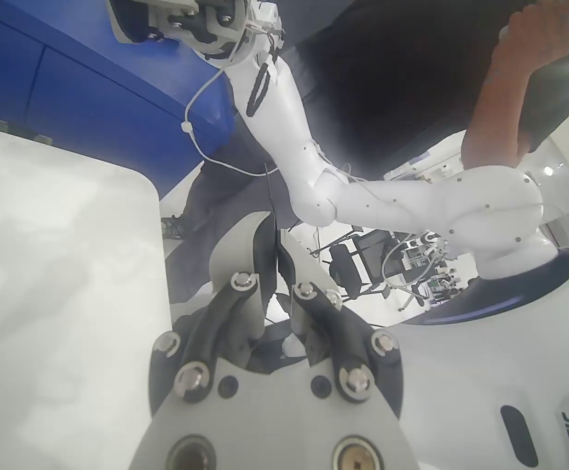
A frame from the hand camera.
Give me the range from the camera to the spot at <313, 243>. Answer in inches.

About 98.4 in.

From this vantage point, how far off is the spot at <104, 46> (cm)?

29.8 cm.

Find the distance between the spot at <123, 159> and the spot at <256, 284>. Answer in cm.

The distance is about 53.4 cm.

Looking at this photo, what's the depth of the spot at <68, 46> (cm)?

Roughly 26.2 cm from the viewpoint.

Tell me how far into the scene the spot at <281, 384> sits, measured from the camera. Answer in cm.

I'd say 6.0 cm.

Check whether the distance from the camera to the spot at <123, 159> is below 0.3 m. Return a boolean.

False

